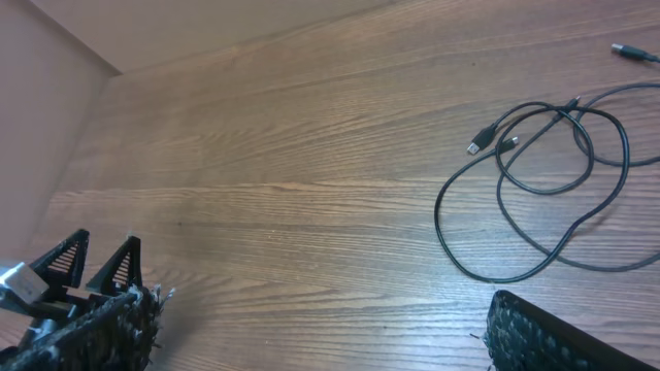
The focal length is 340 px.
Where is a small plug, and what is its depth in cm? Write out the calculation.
Position in the image: (485, 137)
Endpoints: (469, 153), (495, 126)
Size in pixels = √((495 - 469)² + (153 - 126)²) = 37 px
True size ≈ 5.0 cm
Distance = focal length · true size / size in pixels = 340 · 5.0 / 37 = 45.9 cm
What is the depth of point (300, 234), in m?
0.518
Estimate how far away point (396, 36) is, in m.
0.603
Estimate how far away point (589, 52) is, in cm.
45.0
